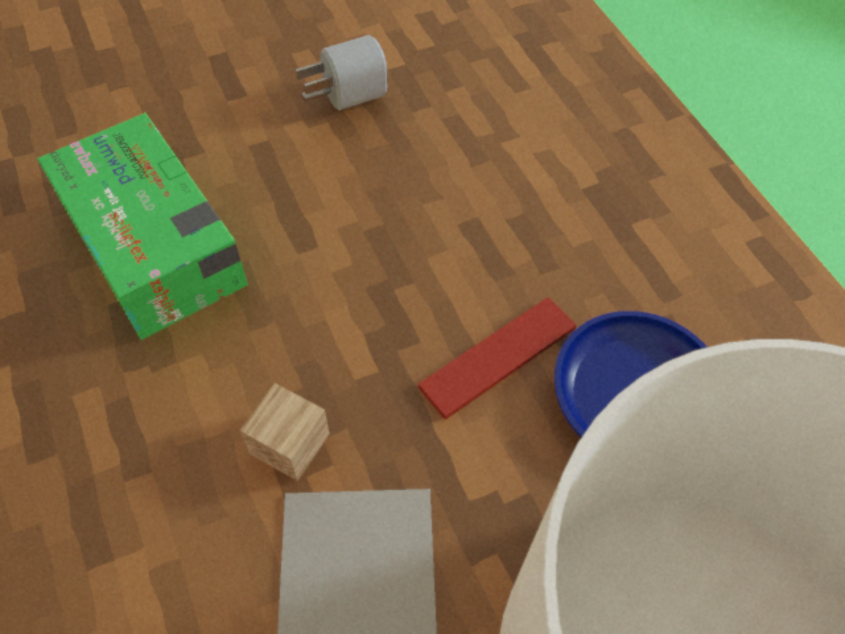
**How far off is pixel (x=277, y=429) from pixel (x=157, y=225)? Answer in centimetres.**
about 11.5 cm

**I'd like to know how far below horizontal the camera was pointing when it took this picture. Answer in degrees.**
about 58 deg

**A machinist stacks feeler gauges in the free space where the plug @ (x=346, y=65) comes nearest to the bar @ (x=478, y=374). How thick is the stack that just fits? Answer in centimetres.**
about 15.9 cm

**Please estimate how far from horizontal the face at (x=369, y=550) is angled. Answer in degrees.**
about 0 deg

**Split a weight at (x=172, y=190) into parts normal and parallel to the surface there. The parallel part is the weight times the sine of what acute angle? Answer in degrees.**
about 0 deg

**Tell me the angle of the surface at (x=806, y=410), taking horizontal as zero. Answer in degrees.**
about 90 deg

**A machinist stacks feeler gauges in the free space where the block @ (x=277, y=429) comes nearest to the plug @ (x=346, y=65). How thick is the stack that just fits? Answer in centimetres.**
about 18.1 cm

